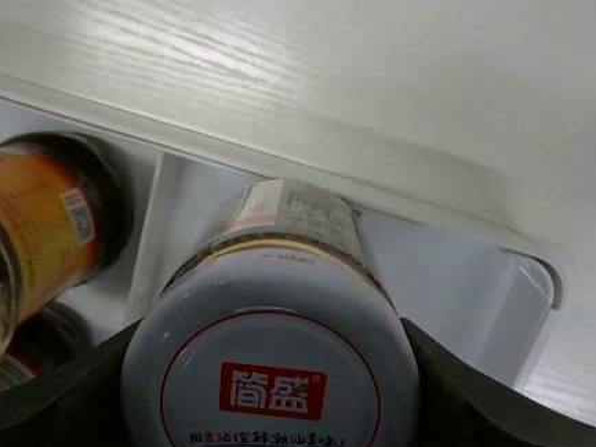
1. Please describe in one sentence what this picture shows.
A jar with a white lid bearing a red logo is seen close up between dark gripper fingers, above a white compartmented container that holds other jars at the left, beside a pale wood-grain surface.
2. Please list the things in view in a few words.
Jars, white divided container, pale wood-grain surface, dark gripper fingers
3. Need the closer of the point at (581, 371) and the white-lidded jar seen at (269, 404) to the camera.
the white-lidded jar seen at (269, 404)
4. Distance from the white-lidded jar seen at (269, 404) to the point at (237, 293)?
23 millimeters
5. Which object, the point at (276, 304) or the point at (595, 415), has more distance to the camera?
the point at (595, 415)
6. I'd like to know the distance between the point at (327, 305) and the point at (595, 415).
228 millimeters
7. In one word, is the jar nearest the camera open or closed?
Closed
